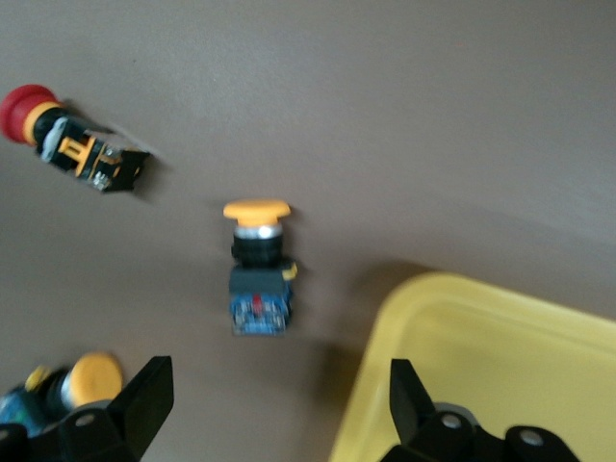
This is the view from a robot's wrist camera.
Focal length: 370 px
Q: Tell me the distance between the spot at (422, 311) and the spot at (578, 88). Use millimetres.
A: My estimate is 161 millimetres.
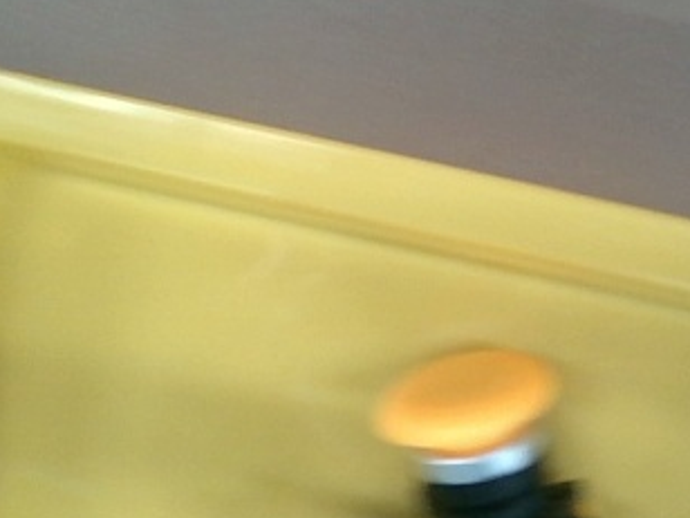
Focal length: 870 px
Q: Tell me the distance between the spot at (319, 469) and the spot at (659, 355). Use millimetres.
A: My estimate is 88 millimetres.
